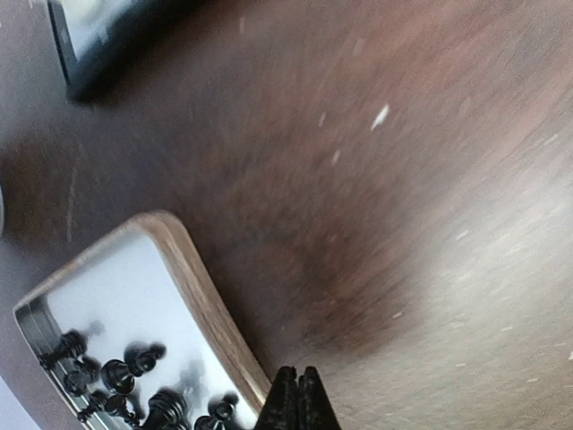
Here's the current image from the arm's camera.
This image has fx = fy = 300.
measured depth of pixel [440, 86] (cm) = 7.9
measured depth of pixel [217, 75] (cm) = 9.3
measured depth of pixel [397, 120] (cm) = 8.4
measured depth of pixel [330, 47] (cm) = 8.3
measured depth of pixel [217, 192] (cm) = 10.2
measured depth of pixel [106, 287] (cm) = 12.2
